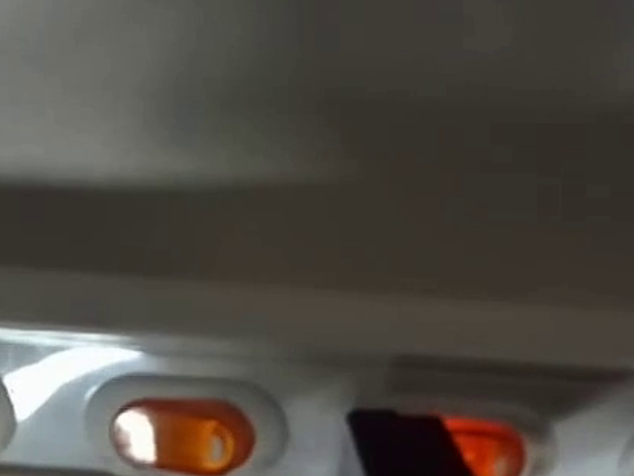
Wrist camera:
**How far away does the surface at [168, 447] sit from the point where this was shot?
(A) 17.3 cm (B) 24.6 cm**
A

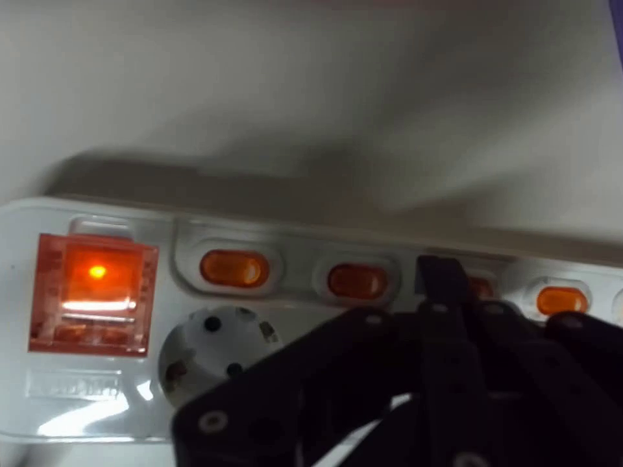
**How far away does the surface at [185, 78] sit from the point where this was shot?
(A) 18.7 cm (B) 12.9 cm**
A

